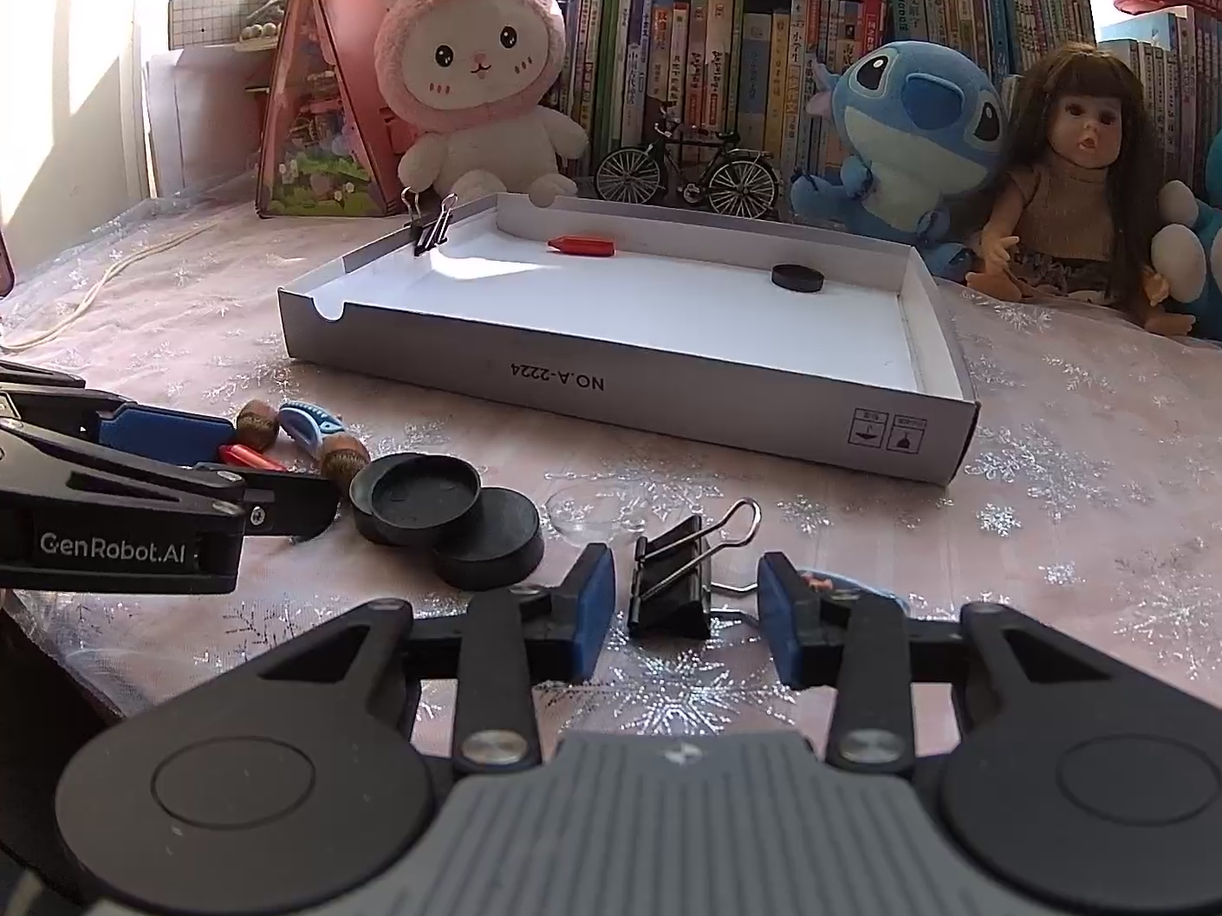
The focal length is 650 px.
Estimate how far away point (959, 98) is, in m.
0.41
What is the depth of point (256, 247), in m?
0.43
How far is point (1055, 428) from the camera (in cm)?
26.7
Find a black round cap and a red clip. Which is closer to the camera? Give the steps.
Black round cap: pixel (498, 548), depth ≈ 16.4 cm
Red clip: pixel (585, 247), depth ≈ 42.0 cm
Depths: 16.4 < 42.0
Closer: black round cap
